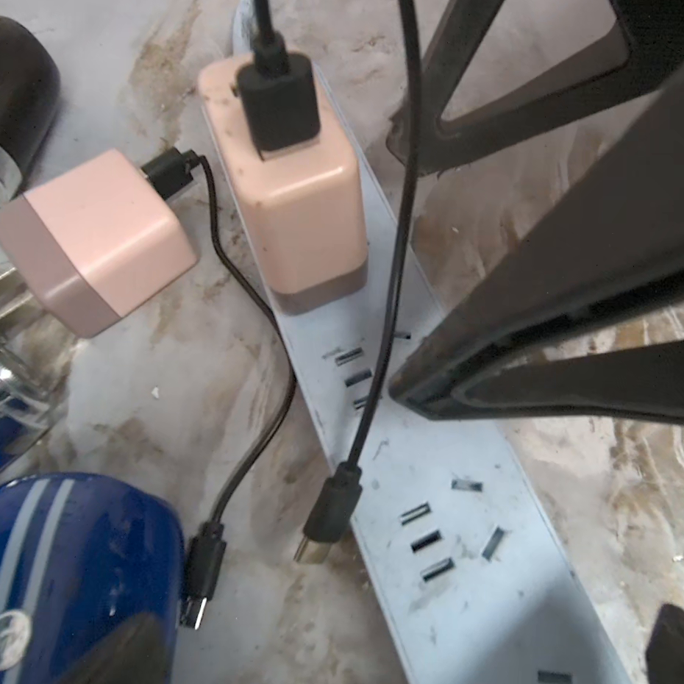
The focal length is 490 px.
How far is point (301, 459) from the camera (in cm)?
14.9
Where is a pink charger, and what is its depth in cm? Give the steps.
Location: (93, 241)
Endpoints: (27, 285), (190, 179)
Size in the image = sqrt((190 - 27)**2 + (285 - 179)**2) = 194 px
True size ~ 6.2 cm
Distance from the camera = focal length * true size / size in the image = 490 * 6.2 / 194 = 15.7 cm
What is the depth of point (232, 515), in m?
0.14
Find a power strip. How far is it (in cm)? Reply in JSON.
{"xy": [520, 682], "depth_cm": 10.3}
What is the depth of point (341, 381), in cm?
12.8
